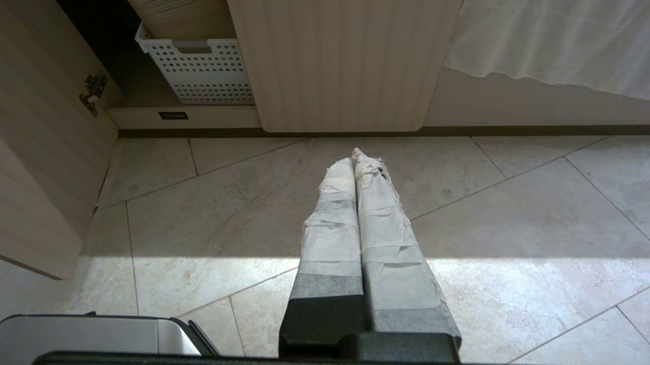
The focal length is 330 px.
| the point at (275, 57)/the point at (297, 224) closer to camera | The point at (275, 57) |
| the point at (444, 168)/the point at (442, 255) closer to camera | The point at (442, 255) |
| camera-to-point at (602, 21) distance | 61 cm |
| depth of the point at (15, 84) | 63 cm |
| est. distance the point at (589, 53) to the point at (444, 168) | 38 cm |
